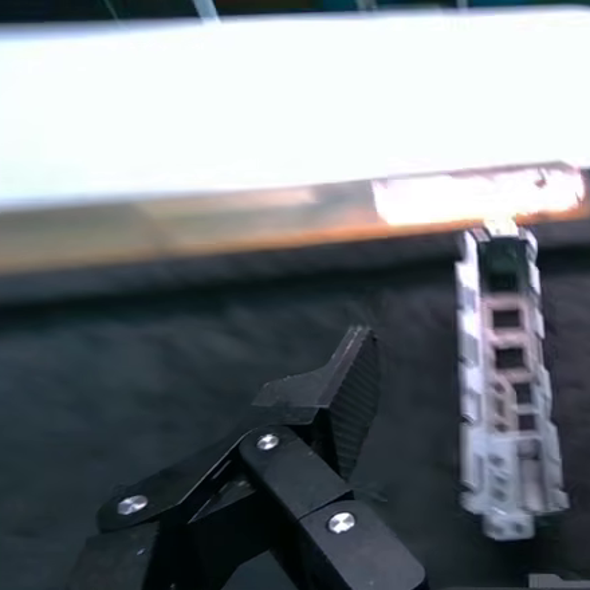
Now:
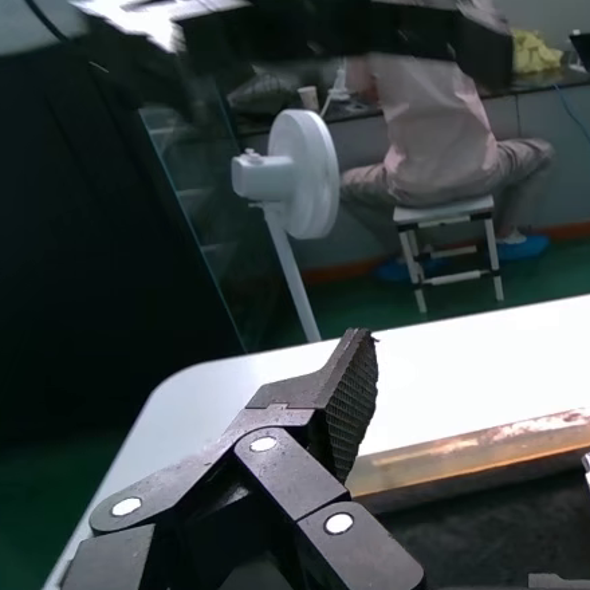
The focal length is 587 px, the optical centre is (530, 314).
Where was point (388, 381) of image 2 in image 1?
[208, 93]
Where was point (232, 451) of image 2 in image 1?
on the gripper
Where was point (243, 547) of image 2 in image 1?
on the gripper
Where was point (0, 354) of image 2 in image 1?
out of view
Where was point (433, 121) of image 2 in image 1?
out of view
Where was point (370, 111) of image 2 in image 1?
out of view
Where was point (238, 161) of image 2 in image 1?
out of view
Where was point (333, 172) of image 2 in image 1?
out of view
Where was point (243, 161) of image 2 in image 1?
out of view
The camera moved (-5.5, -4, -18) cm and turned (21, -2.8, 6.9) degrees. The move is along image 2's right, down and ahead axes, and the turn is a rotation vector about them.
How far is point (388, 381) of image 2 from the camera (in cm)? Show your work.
Same point in image 1: (208, 93)
Lens distortion: small
Without the rotation = (208, 93) rotated by (-21, 2.8, -6.9) degrees = (250, 355)
Parallax in x = 250 - 388 = -138 px
Pixels from centre = 250 - 530 = -280 px
Depth = (focal length * move right - pixels from centre * move ahead) / parallax = (587 * (-5.5) - (-280) * (-18)) / (-138) = (-3228.5 - 5040) / (-138) = -8268.5 / (-138) = 59.9 cm
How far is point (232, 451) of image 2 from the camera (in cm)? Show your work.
Same point in image 1: it moves with the camera, so can't triangulate
Depth by eye ~ 10.0 cm
